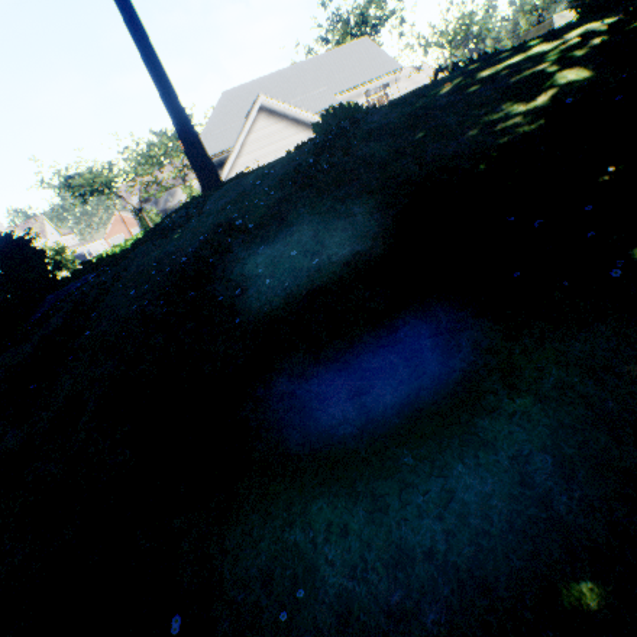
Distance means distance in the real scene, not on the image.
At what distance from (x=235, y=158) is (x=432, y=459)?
31221 millimetres

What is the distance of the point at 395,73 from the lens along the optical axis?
42.2m

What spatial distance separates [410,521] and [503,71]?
6.82 meters

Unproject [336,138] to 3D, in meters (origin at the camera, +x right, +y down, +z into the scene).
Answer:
(0.36, -3.45, 8.75)

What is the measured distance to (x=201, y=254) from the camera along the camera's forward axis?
7.69m

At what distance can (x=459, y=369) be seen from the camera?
11.2 feet

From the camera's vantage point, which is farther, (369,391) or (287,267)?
(287,267)

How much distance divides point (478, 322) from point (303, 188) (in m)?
4.60

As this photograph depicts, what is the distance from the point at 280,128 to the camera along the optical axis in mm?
31484

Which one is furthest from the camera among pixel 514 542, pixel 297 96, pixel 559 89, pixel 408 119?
pixel 297 96

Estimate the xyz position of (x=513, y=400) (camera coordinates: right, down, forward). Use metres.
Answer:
(1.31, 0.54, 3.07)

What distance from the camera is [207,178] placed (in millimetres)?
15503

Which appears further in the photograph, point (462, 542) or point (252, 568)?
point (252, 568)

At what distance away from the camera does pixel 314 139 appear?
10.1 m

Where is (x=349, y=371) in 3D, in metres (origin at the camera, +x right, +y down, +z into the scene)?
(0.27, 0.44, 3.90)

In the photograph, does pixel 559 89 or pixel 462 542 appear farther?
pixel 559 89

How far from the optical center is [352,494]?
3033 millimetres

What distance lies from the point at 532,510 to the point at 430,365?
1.30 meters

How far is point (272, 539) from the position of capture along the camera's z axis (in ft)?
10.3

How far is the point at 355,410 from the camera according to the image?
144 inches

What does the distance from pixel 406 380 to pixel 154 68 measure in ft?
47.7

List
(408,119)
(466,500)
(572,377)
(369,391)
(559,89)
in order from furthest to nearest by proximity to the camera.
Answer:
(408,119)
(559,89)
(369,391)
(572,377)
(466,500)

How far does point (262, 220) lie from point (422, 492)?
17.7ft
